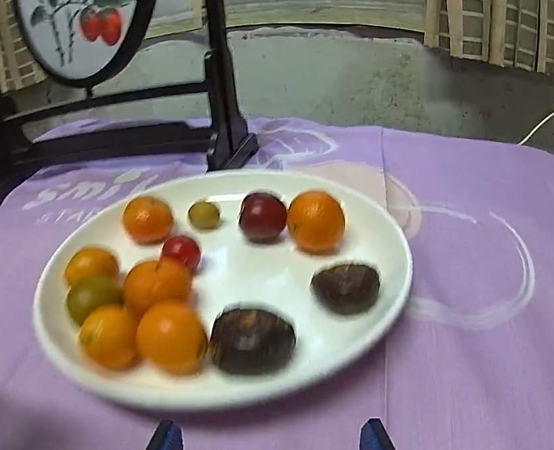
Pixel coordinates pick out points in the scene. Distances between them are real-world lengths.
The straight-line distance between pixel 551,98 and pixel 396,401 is one hundred centimetres.
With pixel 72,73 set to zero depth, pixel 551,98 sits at forty centimetres.
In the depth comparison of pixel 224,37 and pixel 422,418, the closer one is pixel 422,418.
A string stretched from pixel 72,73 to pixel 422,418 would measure fifty-one centimetres.
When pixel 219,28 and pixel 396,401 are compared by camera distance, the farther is pixel 219,28.
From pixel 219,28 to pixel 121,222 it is twenty-two centimetres.
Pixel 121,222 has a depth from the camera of thirty-four centimetres.
